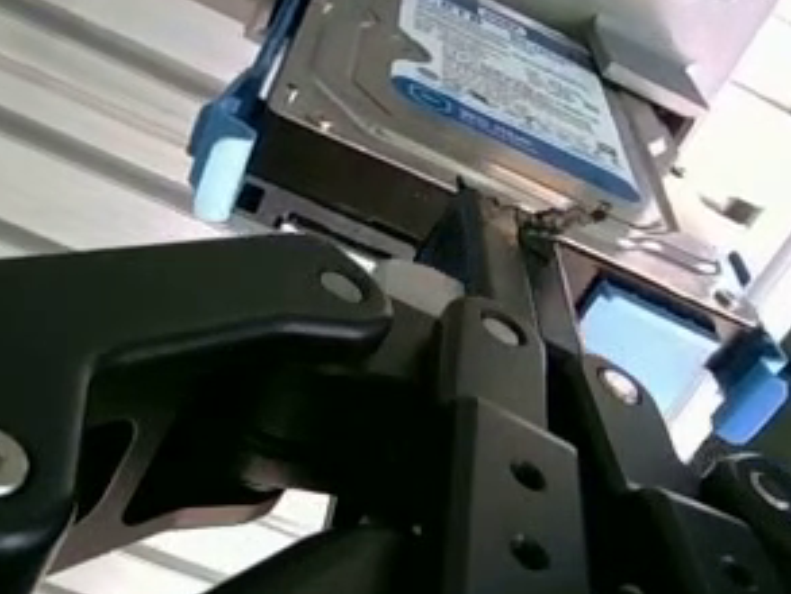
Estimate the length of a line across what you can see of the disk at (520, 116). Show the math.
Actual size ≈ 8.6 cm
Edge pixels: (303, 22), (658, 176)
Size in the image = sqrt((658 - 303)^2 + (176 - 22)^2) = 387 px
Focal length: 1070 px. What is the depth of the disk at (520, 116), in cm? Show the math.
Distance from the camera = focal length * actual size / size in the image = 1070 * 8.6 / 387 = 23.8 cm
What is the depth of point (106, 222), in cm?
36.7
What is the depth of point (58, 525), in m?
0.072
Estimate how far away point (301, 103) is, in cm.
18.9
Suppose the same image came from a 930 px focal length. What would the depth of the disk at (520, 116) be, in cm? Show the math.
Distance from the camera = focal length * actual size / size in the image = 930 * 8.6 / 387 = 20.7 cm
